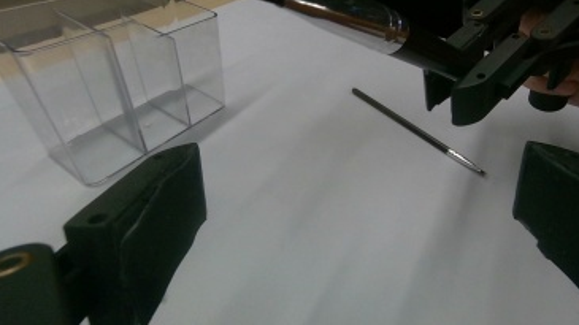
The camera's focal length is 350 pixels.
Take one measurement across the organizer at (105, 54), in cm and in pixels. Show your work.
Real span ≈ 13.5 cm
Edges: (24, 111), (195, 5)
Span in pixels = √((195 - 24)² + (111 - 5)²) = 201 px
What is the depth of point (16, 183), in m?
0.23
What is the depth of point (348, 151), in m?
0.28
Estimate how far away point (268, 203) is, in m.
0.23
